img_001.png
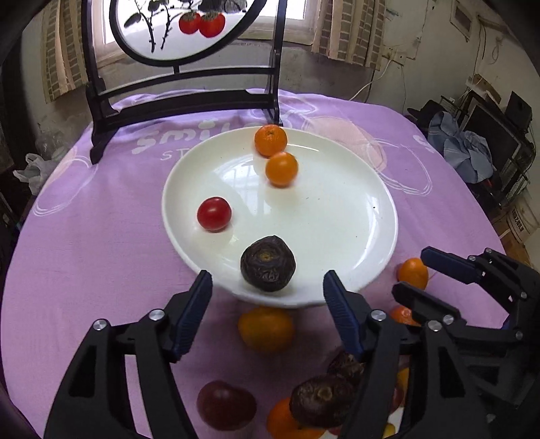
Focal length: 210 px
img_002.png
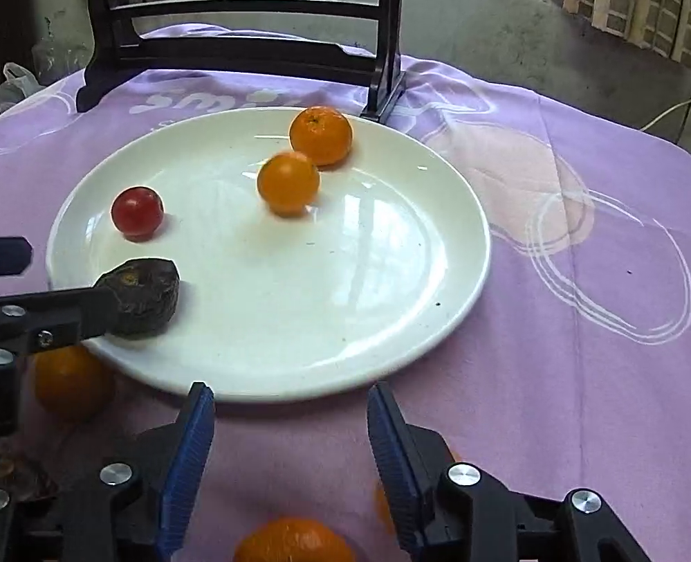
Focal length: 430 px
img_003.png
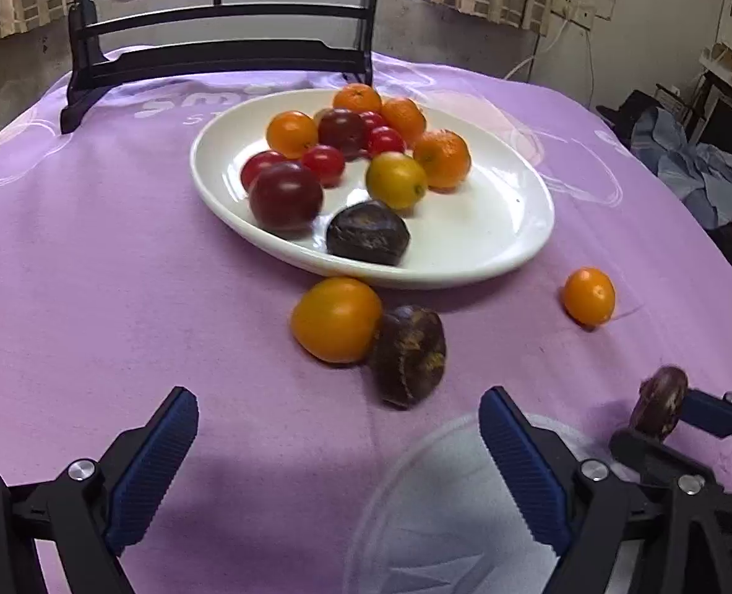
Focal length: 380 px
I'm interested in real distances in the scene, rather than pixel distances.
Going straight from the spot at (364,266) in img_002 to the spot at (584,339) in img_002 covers 13.7 cm.
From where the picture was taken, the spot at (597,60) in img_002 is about 75.7 cm away.
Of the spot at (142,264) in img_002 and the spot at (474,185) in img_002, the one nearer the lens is the spot at (142,264) in img_002.
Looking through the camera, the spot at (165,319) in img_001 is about 7.1 cm away.
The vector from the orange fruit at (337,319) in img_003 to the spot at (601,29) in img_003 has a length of 140.7 cm.
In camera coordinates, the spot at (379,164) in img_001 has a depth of 30.0 cm.
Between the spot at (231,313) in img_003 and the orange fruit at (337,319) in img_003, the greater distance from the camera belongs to the spot at (231,313) in img_003.
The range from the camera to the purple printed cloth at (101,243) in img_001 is 17.8 cm.
